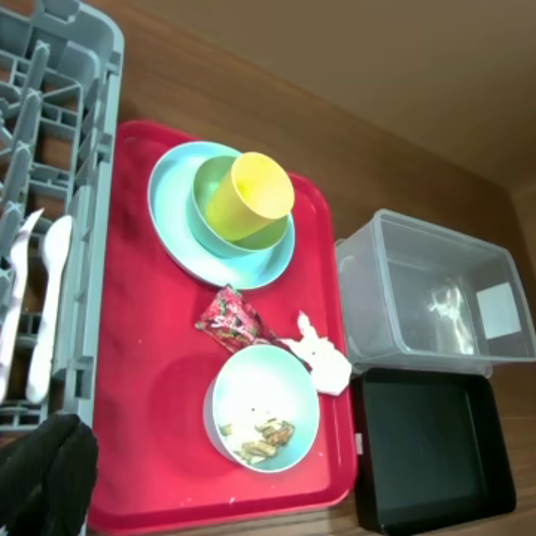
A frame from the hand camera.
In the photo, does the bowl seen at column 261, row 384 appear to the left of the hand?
Yes
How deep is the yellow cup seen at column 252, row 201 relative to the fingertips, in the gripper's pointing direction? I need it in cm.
About 38.9 cm
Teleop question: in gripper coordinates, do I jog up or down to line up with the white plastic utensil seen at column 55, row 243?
Down
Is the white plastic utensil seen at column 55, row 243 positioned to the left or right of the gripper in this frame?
Left
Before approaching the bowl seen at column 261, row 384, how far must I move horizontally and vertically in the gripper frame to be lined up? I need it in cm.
Left by 6.8 cm, then down by 25.5 cm
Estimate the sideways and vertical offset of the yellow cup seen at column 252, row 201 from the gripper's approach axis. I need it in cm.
Left by 7.4 cm, then down by 7.9 cm
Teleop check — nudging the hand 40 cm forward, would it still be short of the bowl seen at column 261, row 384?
No
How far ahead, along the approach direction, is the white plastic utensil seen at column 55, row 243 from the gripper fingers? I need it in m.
About 0.293 m
